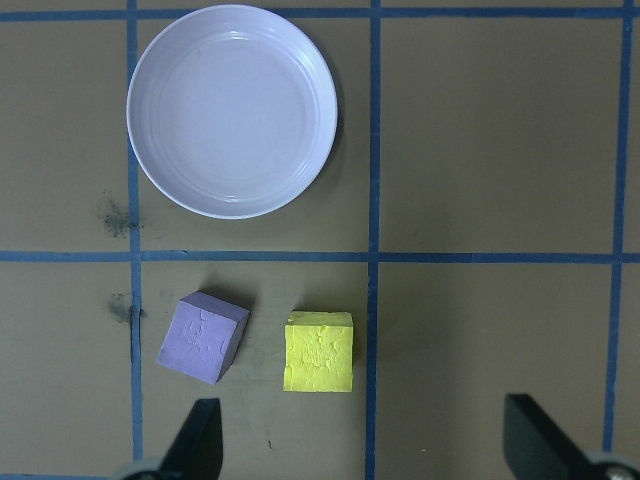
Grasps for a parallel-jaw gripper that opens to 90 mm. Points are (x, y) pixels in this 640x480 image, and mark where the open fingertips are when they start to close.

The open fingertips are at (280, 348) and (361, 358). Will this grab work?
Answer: Yes

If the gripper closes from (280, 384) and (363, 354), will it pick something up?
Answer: Yes

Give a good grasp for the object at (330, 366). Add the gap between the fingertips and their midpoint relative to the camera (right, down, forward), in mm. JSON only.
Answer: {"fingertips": [[277, 347], [362, 349]], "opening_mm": 80, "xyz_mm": [-6, 105, 438]}

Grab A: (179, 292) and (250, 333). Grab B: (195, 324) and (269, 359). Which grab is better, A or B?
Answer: A

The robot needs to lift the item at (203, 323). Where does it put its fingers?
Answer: [[168, 319], [245, 348]]

